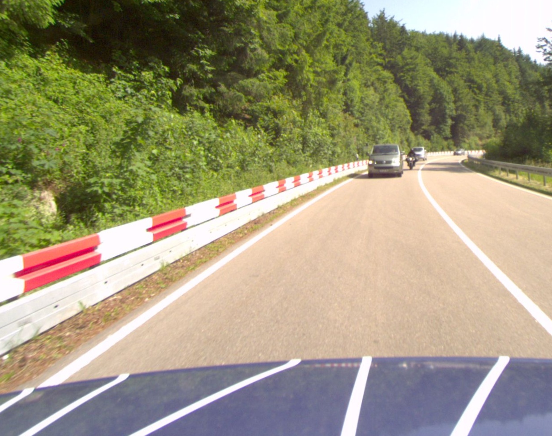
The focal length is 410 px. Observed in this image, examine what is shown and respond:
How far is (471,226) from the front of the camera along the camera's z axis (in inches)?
318

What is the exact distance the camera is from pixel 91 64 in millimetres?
15224

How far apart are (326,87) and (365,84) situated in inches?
1227

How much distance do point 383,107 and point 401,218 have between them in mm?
57689

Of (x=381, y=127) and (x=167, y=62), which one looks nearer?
(x=167, y=62)

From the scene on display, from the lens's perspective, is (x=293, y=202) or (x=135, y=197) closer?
(x=135, y=197)

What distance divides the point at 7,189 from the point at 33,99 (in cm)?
351

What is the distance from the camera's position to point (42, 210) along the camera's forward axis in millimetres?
7579

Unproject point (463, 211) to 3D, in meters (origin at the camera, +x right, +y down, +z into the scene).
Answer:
(4.95, -0.11, 9.96)

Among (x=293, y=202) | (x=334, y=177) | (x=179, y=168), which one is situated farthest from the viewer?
(x=334, y=177)

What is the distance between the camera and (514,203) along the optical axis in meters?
11.0

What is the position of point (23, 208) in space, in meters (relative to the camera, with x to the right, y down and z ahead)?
(-3.65, -0.22, 7.20)

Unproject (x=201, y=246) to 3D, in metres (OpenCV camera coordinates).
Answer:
(-1.10, 0.43, 7.22)

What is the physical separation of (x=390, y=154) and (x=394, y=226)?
17.7m

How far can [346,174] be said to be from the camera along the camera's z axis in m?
23.7

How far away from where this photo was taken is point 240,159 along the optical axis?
13708mm

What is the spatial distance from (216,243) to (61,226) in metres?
2.54

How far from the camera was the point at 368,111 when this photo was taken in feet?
202

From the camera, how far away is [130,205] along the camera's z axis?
843 cm

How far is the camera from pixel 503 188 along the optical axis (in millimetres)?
14900

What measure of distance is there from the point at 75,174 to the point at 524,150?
2934cm

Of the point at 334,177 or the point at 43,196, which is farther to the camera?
the point at 334,177

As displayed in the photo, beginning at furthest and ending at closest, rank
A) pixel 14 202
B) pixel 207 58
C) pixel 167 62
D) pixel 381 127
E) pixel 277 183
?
pixel 381 127 → pixel 167 62 → pixel 207 58 → pixel 277 183 → pixel 14 202
